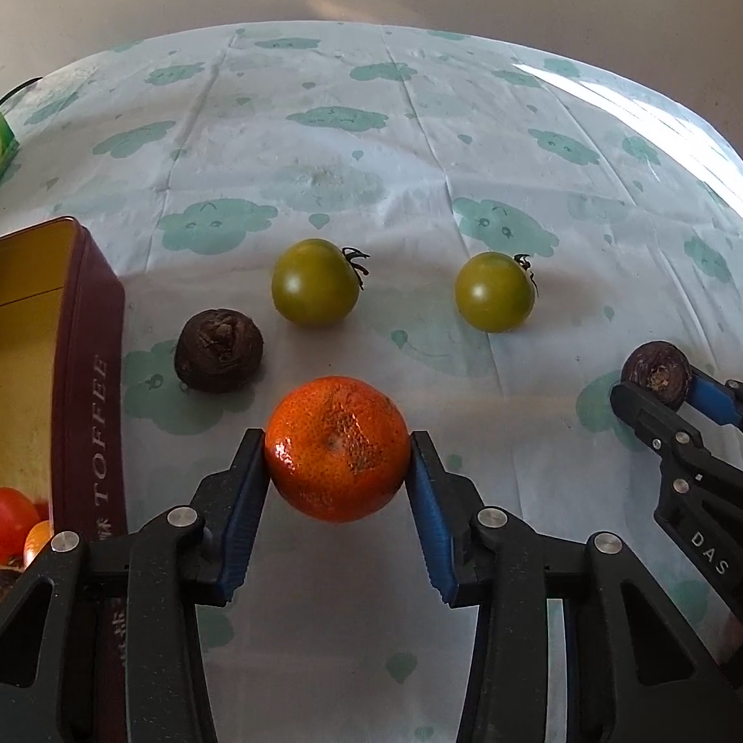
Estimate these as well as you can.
how wide would u say the round orange mandarin at x=337, y=456 is
Report lengths in cm. 3.9cm
Camera distance of the round orange mandarin at x=337, y=456? Report lengths in cm. 9.9cm
